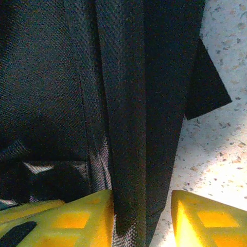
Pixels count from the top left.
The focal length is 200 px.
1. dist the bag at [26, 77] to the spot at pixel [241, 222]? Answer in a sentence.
That's roughly 141 mm.
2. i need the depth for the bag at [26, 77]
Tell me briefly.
137 mm or so.
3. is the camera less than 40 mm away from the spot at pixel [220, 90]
no
